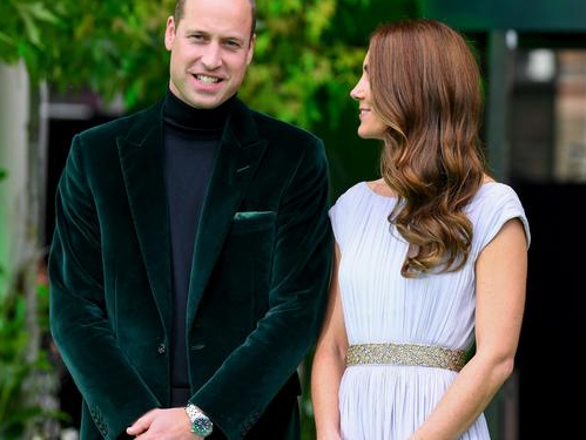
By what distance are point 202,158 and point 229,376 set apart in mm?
511

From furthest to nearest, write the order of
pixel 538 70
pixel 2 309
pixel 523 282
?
pixel 538 70 > pixel 2 309 > pixel 523 282

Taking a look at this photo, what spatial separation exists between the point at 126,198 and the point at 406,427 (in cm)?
72

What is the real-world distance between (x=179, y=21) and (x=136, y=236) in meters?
0.44

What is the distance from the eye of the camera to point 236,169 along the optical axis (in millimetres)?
5267

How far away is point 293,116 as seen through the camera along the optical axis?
10.4 metres

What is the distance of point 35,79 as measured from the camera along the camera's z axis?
319 inches

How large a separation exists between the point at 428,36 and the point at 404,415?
75 cm

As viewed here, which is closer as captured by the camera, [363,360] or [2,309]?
[363,360]

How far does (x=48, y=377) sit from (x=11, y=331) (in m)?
0.58

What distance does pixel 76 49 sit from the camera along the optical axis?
891 cm

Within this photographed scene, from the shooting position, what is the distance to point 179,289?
5.22 meters

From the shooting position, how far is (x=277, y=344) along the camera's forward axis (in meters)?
5.13

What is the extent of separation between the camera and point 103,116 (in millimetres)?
16618

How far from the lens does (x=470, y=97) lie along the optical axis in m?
5.20

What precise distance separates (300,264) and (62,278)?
50 cm

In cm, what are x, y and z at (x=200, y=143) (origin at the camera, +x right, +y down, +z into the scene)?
(-19, -16, 538)

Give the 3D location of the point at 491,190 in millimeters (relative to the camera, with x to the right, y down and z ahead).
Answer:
(391, -58, 5210)

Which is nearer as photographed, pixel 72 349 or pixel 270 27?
pixel 72 349

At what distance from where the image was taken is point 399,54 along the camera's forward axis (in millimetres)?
5192

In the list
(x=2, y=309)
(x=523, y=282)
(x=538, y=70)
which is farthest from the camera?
(x=538, y=70)

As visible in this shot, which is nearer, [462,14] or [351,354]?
[351,354]

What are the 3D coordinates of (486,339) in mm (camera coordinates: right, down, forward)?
(372, 230, 5075)
